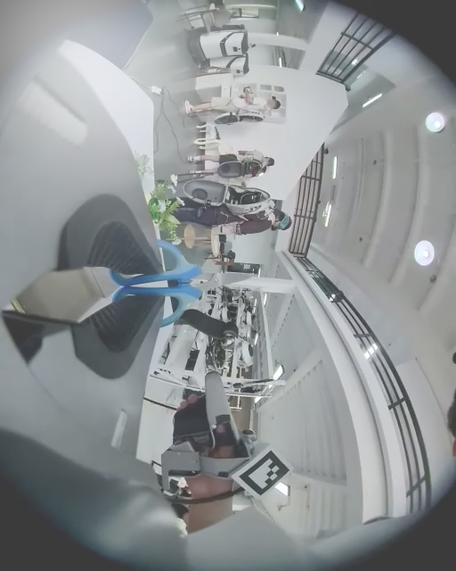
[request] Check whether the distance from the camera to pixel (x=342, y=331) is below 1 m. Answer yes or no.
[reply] no
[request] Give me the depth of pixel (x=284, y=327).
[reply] It's roughly 3.92 m from the lens.
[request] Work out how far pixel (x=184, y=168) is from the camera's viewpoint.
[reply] Roughly 1.98 m.
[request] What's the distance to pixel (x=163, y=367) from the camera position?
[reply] The camera is 1.35 m from pixel (x=163, y=367).
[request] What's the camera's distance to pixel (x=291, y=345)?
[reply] I'd say 3.20 m.
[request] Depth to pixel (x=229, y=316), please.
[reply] The camera is 2.48 m from pixel (x=229, y=316).
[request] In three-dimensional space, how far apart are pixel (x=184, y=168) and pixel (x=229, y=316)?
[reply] That's roughly 2.91 m.
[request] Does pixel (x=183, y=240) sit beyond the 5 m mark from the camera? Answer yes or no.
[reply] no
